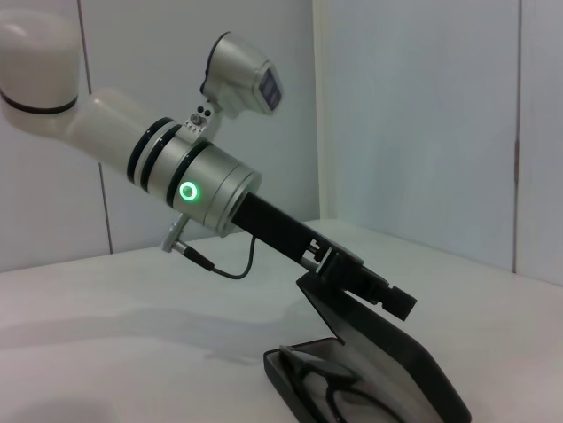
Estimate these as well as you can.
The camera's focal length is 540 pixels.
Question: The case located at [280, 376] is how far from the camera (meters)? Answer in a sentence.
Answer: In camera coordinates, the case located at [280, 376] has a depth of 0.398 meters.

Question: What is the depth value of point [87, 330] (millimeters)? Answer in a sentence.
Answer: Point [87, 330] appears at a camera distance of 523 millimeters.

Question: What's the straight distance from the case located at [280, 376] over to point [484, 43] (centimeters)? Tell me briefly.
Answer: Straight-line distance, the case located at [280, 376] to point [484, 43]: 42.5 centimeters.

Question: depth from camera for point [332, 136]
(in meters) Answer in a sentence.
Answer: From where the picture was taken, point [332, 136] is about 0.882 meters away.

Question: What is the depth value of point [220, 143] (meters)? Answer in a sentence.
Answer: Point [220, 143] lies at roughly 0.823 meters from the camera.

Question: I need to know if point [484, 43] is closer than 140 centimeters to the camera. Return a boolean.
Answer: true

